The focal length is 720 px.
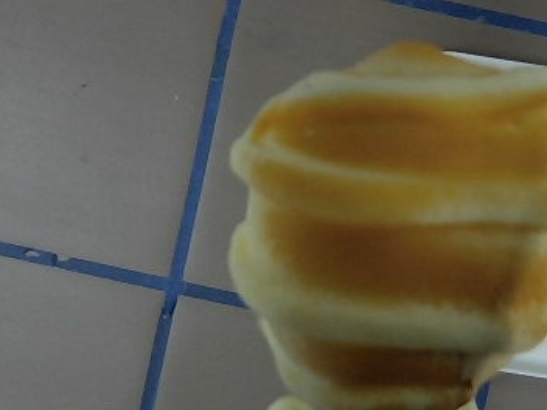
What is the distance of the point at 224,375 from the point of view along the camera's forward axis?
552mm

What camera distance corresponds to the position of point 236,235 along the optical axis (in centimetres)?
13.6

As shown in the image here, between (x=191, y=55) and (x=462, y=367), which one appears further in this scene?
(x=191, y=55)

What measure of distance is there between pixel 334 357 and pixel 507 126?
0.049 m

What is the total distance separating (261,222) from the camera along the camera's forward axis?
12.5 centimetres

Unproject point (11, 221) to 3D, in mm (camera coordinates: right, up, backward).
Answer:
(-191, -11, -550)

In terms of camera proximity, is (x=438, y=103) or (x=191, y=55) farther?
(x=191, y=55)

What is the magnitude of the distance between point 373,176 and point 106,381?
0.483 m

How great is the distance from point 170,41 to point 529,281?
44.0 cm

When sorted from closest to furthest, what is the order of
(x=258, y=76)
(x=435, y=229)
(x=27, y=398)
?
(x=435, y=229)
(x=258, y=76)
(x=27, y=398)

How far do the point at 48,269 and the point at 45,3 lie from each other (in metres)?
0.194

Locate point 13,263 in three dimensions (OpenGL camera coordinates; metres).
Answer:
(-0.191, -0.042, -0.554)

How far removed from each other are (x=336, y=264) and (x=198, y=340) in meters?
0.445

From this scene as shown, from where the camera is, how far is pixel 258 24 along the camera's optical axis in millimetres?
515

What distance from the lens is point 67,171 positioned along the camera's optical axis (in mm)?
541

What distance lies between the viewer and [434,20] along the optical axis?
0.504 meters

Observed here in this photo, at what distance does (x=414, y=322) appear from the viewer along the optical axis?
11.9 cm

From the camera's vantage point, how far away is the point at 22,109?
0.538 metres

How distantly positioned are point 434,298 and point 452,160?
2.3 centimetres

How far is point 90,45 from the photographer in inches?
20.76

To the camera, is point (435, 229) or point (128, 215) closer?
point (435, 229)

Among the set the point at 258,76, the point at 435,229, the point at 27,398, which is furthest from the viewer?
the point at 27,398

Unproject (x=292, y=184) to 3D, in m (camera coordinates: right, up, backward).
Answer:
(0.003, 0.004, -0.121)
